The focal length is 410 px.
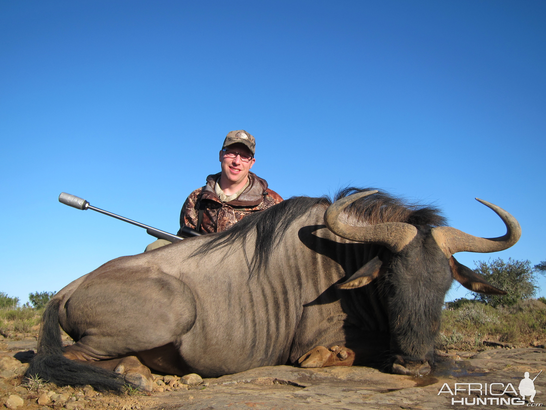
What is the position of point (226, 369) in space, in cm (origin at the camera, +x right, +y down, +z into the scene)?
(-46, 164, 409)

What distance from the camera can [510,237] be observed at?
3.89 metres

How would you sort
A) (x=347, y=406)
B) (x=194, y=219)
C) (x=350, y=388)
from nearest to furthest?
(x=347, y=406) → (x=350, y=388) → (x=194, y=219)

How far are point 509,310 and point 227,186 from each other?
21.7 ft

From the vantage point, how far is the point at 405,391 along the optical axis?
3131mm

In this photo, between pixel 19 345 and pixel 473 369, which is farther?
pixel 19 345

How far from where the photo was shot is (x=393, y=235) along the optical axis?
376 centimetres

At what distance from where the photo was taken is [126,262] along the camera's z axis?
4.22 m

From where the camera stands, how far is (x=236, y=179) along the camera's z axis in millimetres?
6387

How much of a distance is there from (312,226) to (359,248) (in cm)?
54

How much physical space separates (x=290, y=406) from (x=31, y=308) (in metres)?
10.4

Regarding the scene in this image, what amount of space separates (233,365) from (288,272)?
3.52ft

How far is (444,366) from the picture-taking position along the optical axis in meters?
4.00

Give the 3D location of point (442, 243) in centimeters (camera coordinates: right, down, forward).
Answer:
(155, 35, 376)

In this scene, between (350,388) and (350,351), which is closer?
(350,388)

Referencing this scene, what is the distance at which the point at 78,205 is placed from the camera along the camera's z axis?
6859 mm

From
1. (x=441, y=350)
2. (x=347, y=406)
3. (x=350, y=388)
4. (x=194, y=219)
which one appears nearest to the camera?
(x=347, y=406)

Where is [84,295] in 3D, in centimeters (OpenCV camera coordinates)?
(-180, 87, 392)

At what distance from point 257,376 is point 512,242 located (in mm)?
2723

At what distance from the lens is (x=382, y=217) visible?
14.1 feet

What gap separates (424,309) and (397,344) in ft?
1.40

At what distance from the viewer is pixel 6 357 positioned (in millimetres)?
3832

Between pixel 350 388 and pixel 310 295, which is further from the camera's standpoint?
pixel 310 295
